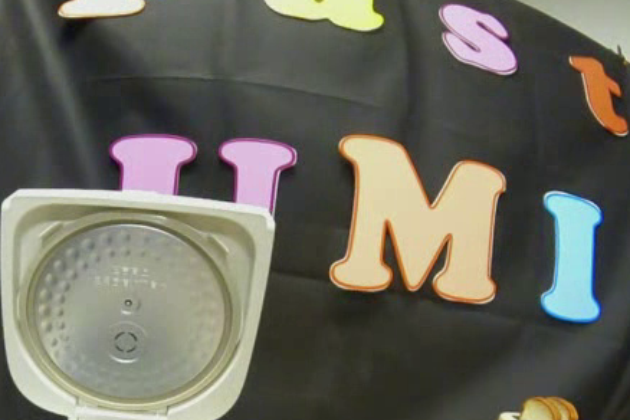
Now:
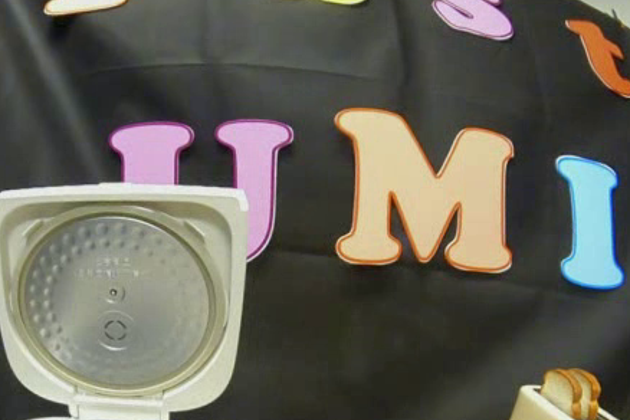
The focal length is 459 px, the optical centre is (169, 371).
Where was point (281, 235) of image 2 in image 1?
[276, 257]
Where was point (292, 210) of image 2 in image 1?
[289, 233]
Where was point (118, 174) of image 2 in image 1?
[118, 185]
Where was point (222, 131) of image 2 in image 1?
[226, 149]
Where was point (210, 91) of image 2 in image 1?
[217, 107]
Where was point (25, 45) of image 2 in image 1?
[35, 45]
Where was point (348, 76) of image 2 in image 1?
[355, 102]
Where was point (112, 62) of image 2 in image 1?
[122, 70]
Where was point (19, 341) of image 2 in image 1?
[22, 347]
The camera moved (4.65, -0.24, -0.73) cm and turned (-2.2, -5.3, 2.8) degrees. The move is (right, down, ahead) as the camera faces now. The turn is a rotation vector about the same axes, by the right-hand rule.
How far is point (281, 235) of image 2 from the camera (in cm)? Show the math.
In image 1: (276, 257)
Lens distortion: too large to triangulate
Estimated depth: about 67.6 cm
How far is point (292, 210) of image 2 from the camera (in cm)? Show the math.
In image 1: (289, 233)
Lens distortion: too large to triangulate
Estimated depth: about 65.8 cm
